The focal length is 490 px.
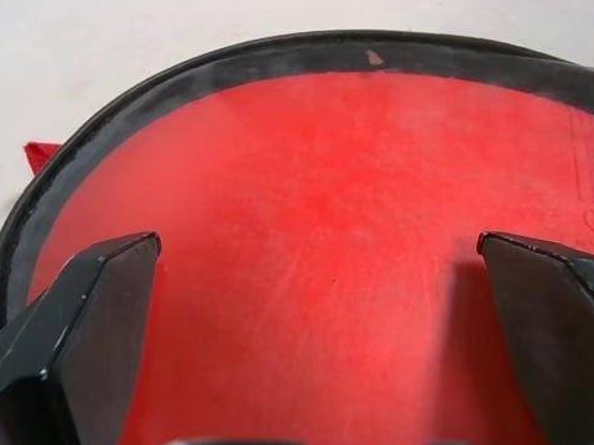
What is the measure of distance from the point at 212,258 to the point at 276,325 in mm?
23

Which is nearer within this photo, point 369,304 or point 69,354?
point 69,354

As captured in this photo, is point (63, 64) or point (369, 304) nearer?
point (369, 304)

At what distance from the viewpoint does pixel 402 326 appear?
0.330ft

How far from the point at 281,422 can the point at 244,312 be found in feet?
0.078

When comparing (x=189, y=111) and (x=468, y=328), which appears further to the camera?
(x=189, y=111)

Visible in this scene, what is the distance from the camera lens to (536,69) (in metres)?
0.156

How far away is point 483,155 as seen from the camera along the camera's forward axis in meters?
0.133

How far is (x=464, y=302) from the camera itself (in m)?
0.104

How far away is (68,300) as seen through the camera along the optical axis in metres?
0.067

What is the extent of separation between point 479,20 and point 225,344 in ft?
0.618

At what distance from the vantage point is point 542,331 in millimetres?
81

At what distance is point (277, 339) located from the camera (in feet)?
0.326

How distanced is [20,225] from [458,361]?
104 mm

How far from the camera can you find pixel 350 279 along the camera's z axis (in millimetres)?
108

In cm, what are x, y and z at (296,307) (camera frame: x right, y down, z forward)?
(0.0, 1.8, 10.4)

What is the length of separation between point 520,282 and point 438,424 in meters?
0.029

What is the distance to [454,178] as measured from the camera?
12.7 cm

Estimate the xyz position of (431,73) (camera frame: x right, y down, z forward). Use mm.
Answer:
(44, -49, 160)

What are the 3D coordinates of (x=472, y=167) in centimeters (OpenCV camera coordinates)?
(4.6, -1.5, 13.0)

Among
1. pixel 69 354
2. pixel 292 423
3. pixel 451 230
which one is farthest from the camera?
pixel 451 230

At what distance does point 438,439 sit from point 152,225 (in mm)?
78

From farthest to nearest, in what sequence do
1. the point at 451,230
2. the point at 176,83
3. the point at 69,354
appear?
the point at 176,83, the point at 451,230, the point at 69,354
